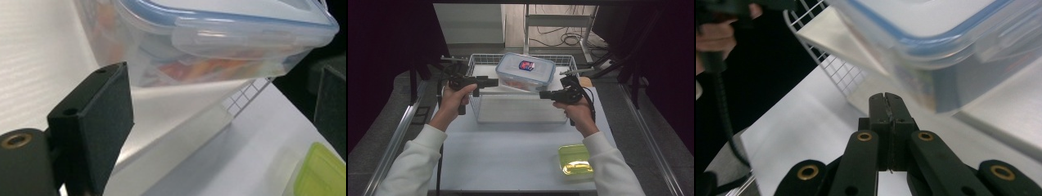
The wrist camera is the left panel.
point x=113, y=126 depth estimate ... 94 millimetres
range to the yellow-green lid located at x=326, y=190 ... 414 millimetres
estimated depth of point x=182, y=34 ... 135 millimetres
